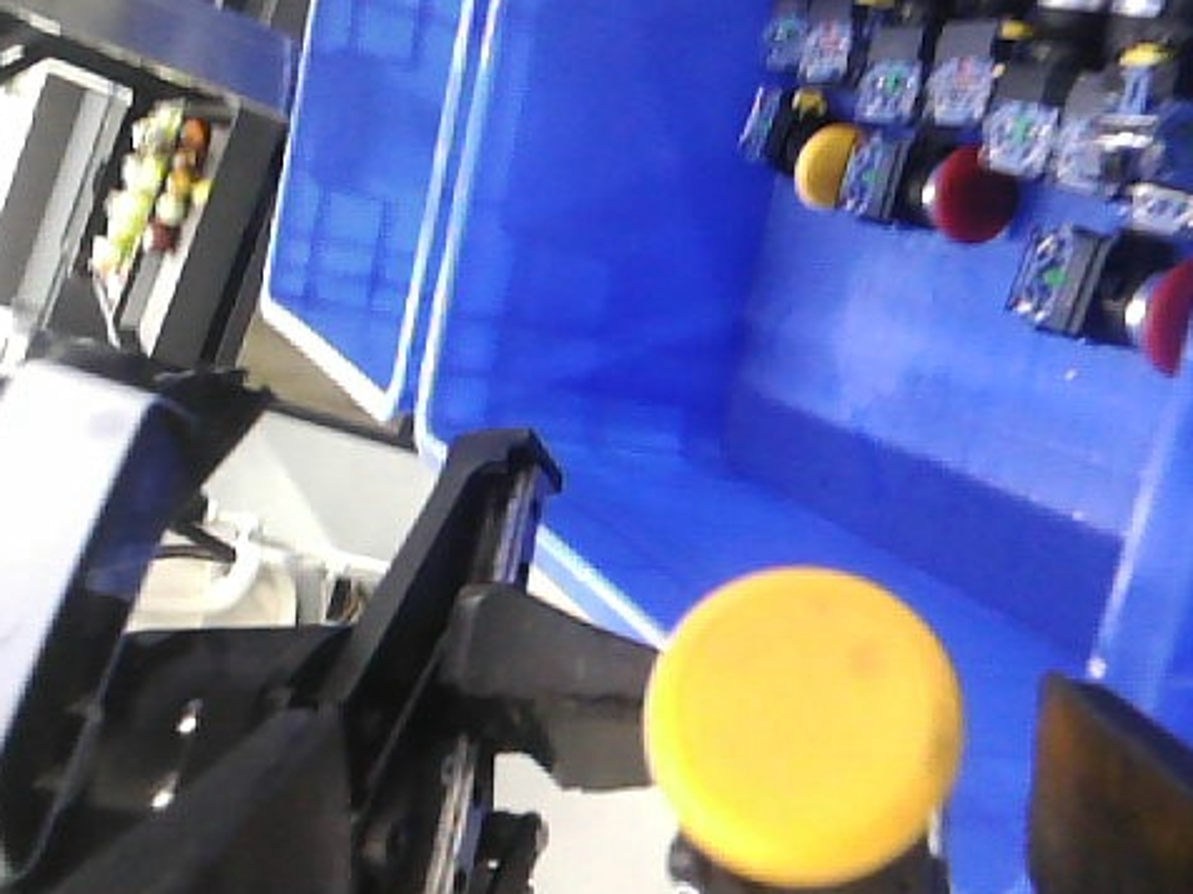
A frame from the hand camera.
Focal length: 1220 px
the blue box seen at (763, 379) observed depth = 59 cm
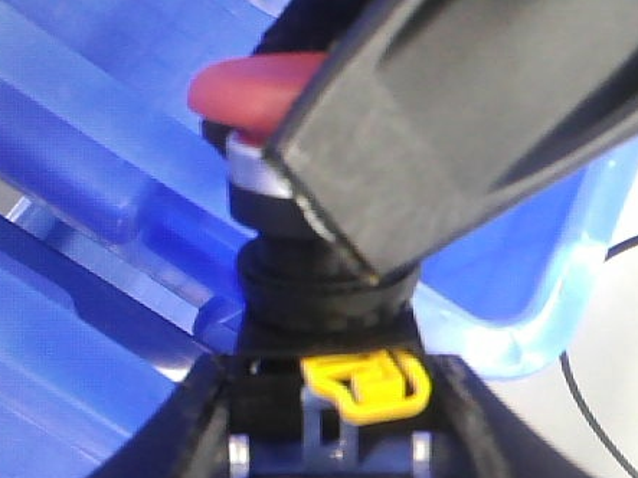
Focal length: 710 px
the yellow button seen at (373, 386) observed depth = 10 cm
